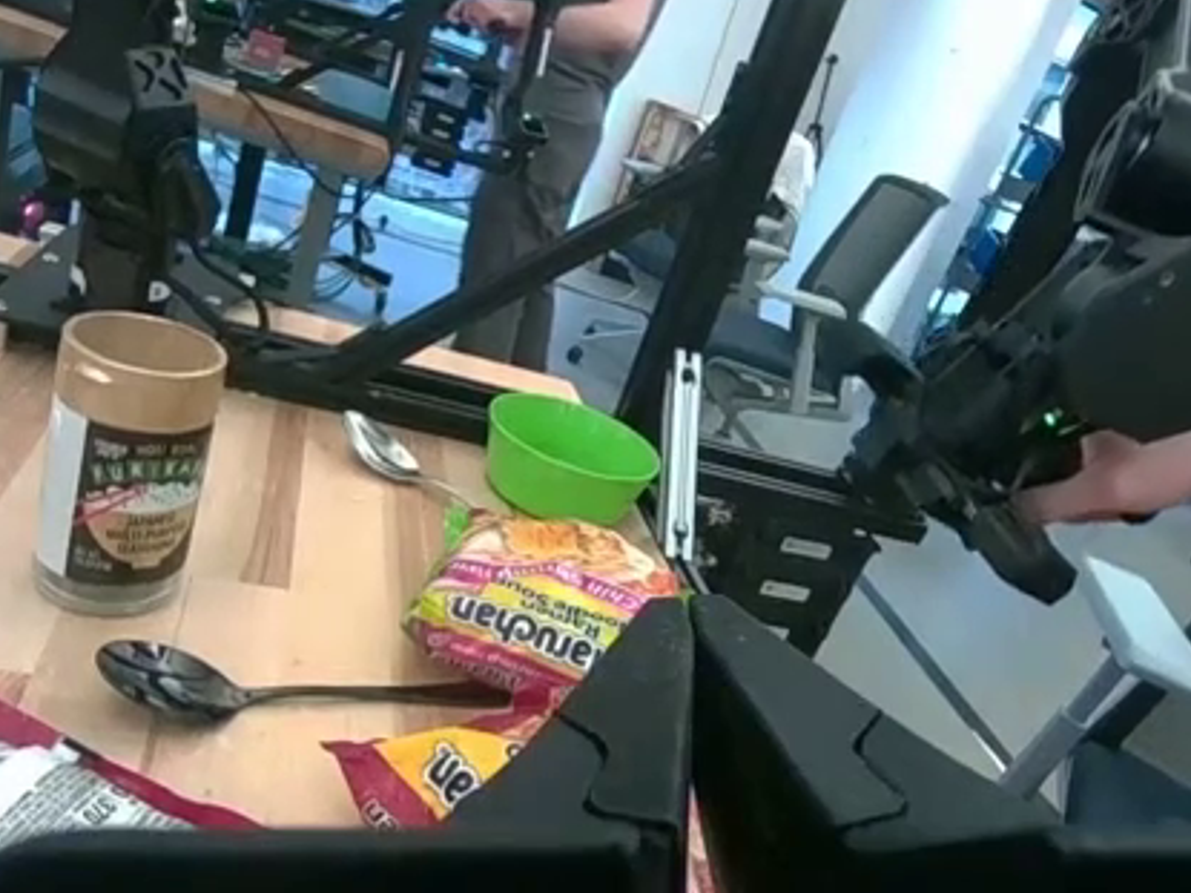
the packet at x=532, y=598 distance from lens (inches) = 16.6
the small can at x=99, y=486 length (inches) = 4.8
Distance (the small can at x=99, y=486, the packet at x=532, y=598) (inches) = 7.1
